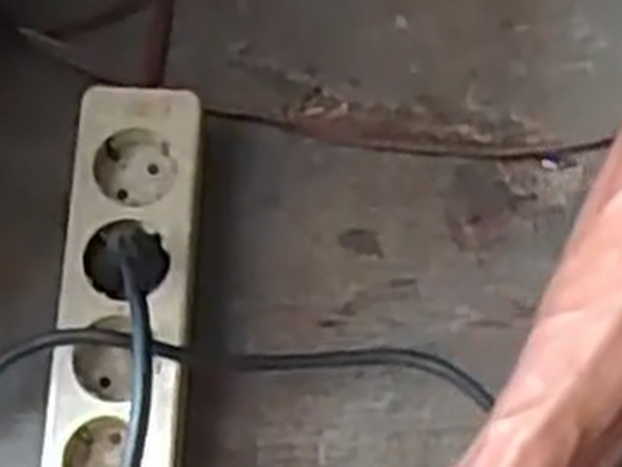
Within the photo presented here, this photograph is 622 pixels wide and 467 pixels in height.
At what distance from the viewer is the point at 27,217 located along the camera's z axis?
0.600 metres

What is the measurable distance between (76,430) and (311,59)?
223 millimetres

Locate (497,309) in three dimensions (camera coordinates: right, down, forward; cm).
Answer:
(8.7, 3.5, 59.9)

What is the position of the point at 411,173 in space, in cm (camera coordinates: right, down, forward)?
(4.9, -2.9, 62.3)

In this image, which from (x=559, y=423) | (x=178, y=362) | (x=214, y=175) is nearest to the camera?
(x=559, y=423)

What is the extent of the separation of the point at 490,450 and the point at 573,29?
12.91 inches

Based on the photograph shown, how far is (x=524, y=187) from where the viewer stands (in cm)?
62.2

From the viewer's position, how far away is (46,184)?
1.999ft

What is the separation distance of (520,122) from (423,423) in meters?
0.160

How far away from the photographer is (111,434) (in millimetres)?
545

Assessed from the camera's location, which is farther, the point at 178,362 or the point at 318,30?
the point at 318,30

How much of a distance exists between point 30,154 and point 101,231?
7.6 centimetres

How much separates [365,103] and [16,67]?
171 millimetres

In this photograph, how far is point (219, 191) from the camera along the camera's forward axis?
23.76 inches

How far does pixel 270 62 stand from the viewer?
2.091ft

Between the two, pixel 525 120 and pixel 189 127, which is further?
pixel 525 120

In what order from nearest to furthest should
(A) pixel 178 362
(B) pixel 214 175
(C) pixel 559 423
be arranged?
(C) pixel 559 423
(A) pixel 178 362
(B) pixel 214 175

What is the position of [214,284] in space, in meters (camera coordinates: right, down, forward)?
(-0.045, 0.024, 0.588)

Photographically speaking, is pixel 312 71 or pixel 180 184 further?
pixel 312 71

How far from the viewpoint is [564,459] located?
38.0 centimetres

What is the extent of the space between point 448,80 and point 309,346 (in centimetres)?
15.4

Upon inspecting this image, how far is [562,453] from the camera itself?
38.0cm

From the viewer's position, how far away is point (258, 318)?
1.928ft
